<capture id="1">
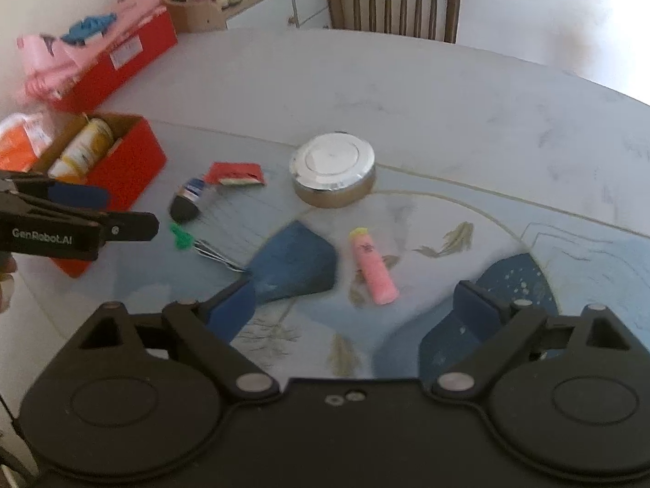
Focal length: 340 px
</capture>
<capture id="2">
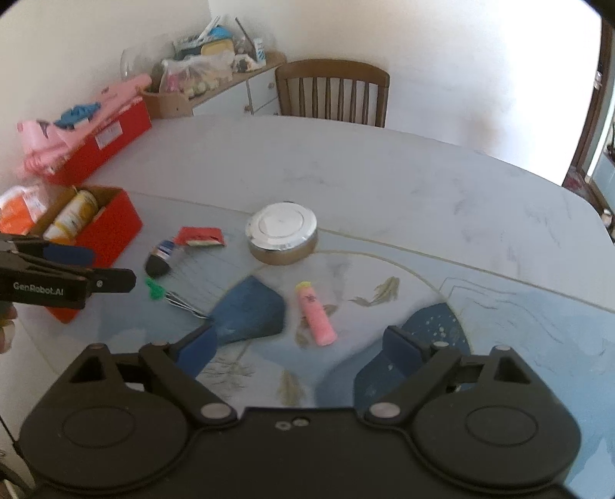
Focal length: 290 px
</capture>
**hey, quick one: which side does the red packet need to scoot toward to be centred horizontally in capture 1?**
right

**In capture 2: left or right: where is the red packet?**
left

